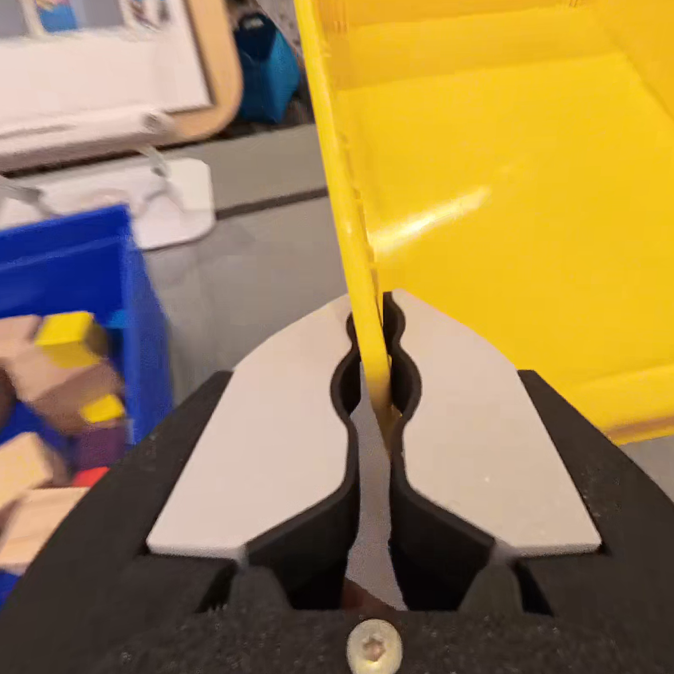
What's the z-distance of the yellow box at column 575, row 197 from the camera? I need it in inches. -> 8.9 inches
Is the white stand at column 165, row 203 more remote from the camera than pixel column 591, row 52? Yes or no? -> yes
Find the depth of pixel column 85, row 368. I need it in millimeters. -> 319 millimeters
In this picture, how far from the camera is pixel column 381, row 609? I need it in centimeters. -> 24.6 centimeters
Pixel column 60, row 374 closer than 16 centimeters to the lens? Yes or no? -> no
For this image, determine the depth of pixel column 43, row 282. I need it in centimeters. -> 37.5 centimeters
